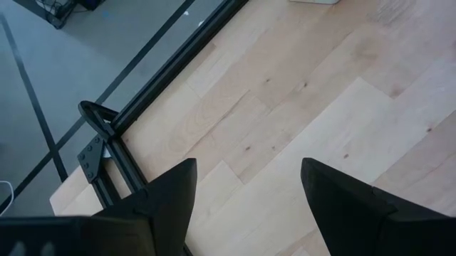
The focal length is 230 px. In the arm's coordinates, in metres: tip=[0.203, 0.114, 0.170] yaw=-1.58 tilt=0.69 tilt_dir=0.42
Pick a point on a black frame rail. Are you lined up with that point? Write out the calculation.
Black frame rail: at (107, 139)
Where the gripper would land, going straight down: (288, 184)
Offset right in the picture ≈ -0.277 m
Offset up in the picture ≈ 0.075 m
Picture right, in the arm's axes = (cos(yaw), sin(yaw)) = (cos(-1.58), sin(-1.58)) = (-0.009, -1.000)
Picture up, in the arm's axes = (-sin(yaw), cos(yaw)) = (1.000, -0.009)
Move = offset right × picture right + offset up × picture up = -0.277 × (-0.009, -1.000) + 0.075 × (1.000, -0.009) = (0.077, 0.276) m
Goal = tip + move = (0.203, 0.114) + (0.077, 0.276) = (0.280, 0.390) m
Distance to move = √(0.077² + 0.276²) = 0.287 m
Lined up (within 0.02 m)? 0.287 ≥ 0.02, so no
